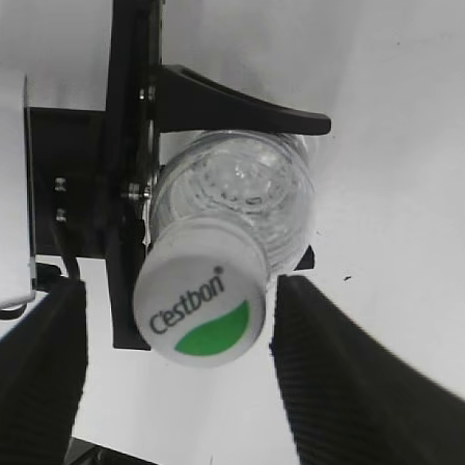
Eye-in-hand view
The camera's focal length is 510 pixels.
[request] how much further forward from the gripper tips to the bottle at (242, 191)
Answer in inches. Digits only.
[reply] 2.5
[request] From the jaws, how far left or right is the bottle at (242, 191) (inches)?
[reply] right: 0.9
